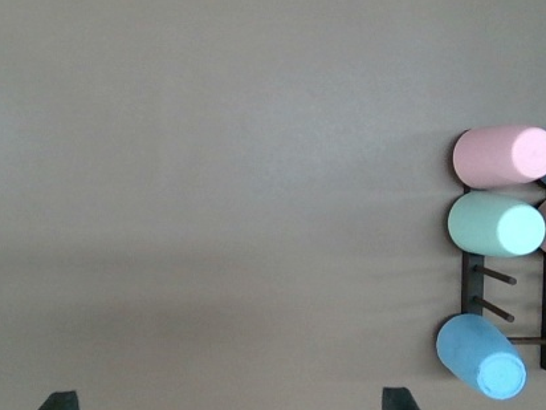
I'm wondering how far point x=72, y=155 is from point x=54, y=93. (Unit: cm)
Roughly 8.1 cm in a straight line.
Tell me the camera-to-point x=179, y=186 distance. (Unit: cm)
Close to 65.1 cm.
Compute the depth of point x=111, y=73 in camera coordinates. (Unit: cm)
Around 64.4 cm.
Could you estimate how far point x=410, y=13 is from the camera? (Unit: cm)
Point x=410, y=13 sits about 64.4 cm away.
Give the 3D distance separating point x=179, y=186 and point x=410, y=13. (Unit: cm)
I get 36.1 cm.
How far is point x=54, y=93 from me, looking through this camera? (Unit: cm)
Roughly 64.4 cm.
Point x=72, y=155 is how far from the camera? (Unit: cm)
Approximately 64.8 cm.
